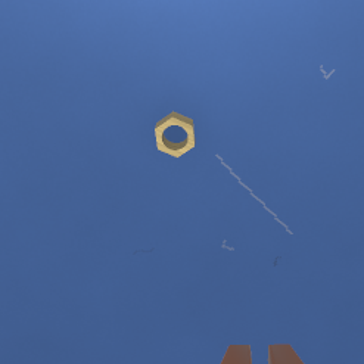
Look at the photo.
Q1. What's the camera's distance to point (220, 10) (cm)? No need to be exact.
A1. ~15cm

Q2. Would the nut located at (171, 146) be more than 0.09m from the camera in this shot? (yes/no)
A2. yes

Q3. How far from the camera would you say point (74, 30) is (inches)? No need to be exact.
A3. ~6in

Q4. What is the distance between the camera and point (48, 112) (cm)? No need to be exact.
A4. ~16cm

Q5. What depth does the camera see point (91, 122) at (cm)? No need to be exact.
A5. ~16cm

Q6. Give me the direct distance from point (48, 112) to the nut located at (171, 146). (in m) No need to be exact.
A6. ~0.03m

